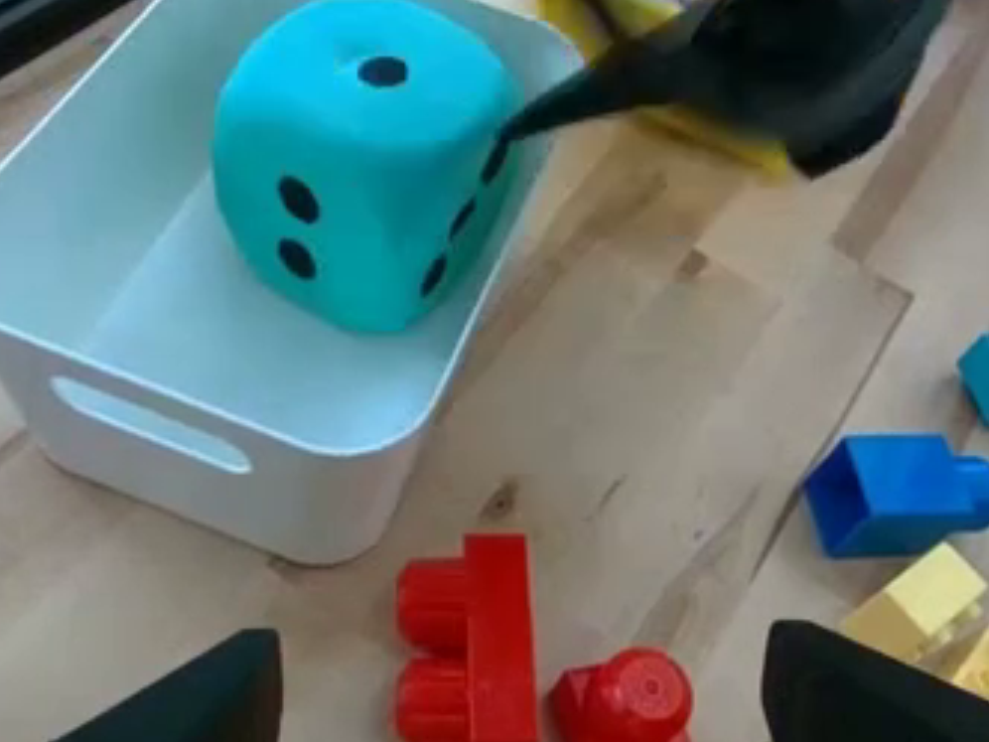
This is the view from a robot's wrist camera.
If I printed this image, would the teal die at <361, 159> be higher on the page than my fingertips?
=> Yes
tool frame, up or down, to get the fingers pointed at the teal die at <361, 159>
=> Up
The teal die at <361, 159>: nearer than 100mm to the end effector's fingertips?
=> No
